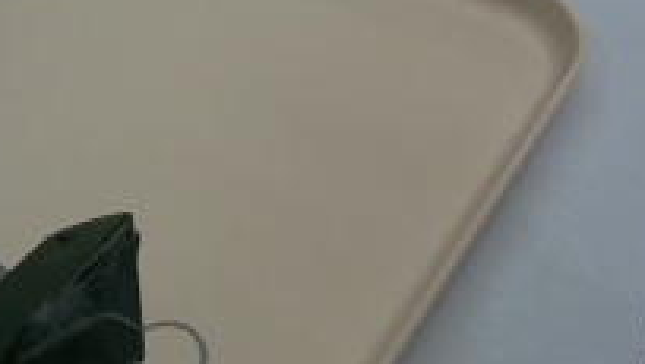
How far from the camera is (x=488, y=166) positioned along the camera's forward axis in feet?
0.672

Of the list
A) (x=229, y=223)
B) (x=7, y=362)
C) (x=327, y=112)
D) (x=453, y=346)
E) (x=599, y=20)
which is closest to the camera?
(x=7, y=362)

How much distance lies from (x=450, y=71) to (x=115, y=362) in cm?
17.0

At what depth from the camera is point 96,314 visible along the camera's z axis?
0.271ft

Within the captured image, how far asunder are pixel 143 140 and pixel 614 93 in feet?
0.500

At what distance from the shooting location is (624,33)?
23.9cm

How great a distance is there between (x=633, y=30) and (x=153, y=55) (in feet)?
0.552

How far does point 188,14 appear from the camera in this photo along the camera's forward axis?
25.7cm

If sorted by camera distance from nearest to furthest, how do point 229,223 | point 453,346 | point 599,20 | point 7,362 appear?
point 7,362 → point 453,346 → point 229,223 → point 599,20

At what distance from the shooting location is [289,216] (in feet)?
0.653

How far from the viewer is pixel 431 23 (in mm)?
243

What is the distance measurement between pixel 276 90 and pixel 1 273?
0.330 ft

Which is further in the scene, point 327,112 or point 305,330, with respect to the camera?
point 327,112

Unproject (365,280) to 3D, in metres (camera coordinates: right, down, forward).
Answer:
(0.012, 0.027, 0.184)

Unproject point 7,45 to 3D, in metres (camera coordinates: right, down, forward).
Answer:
(-0.114, -0.049, 0.254)

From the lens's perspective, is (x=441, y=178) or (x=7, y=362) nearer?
(x=7, y=362)

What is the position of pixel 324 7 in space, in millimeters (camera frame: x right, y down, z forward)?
(1, -63, 253)

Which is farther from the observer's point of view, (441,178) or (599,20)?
(599,20)

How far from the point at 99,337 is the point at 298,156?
0.440 ft

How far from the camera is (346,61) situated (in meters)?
0.236

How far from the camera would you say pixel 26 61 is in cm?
24.8

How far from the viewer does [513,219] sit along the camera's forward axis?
19.5 centimetres

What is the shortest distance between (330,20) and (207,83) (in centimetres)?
5.0
